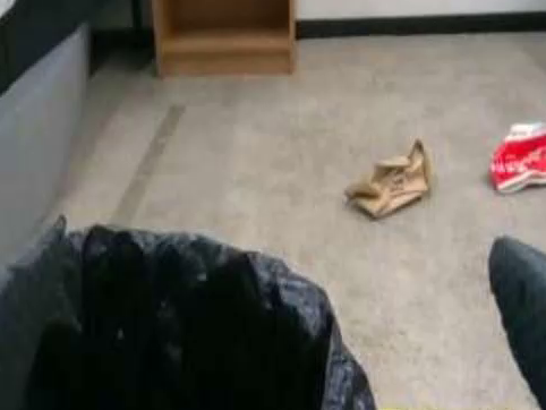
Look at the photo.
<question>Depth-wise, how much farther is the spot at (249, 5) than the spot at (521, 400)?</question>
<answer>112.5 cm</answer>
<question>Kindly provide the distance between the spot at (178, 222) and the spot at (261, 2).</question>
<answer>94.6 cm</answer>
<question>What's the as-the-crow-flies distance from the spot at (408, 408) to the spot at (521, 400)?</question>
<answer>13.3 cm</answer>
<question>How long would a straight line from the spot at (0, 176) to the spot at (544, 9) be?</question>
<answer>169.2 cm</answer>
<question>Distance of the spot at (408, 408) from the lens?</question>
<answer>64.5 cm</answer>
